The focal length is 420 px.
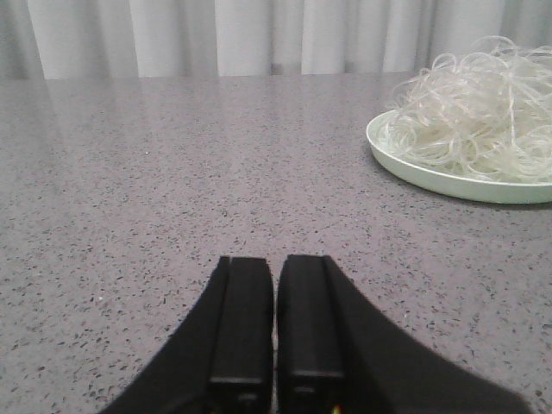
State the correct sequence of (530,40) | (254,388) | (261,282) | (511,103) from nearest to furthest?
1. (254,388)
2. (261,282)
3. (511,103)
4. (530,40)

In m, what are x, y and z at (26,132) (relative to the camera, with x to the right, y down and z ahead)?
(-0.272, -0.060, 0.464)

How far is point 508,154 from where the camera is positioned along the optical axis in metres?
0.306

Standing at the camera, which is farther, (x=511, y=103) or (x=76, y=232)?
(x=511, y=103)

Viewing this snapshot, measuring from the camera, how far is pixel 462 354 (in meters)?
0.183

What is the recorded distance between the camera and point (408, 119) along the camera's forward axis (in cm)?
35.1

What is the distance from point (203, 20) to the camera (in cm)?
69.3

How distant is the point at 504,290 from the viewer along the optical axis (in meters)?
0.219

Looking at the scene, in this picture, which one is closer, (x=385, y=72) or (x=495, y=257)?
(x=495, y=257)

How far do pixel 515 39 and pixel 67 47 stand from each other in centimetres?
72.8

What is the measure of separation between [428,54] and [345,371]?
0.720 meters

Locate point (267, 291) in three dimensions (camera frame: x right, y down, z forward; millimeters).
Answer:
(-2, 24, 99)

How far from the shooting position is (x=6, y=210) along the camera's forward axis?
0.306 meters

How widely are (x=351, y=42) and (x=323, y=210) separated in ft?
1.620

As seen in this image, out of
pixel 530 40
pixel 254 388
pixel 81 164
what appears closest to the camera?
pixel 254 388

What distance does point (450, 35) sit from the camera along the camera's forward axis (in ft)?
2.181

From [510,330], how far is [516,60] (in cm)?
22.3

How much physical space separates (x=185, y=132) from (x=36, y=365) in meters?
0.302

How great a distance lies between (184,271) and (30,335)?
0.077 metres

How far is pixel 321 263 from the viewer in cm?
11.4

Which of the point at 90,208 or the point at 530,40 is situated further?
the point at 530,40

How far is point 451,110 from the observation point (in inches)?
12.09

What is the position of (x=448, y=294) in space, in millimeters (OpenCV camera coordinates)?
(88, 54, 217)
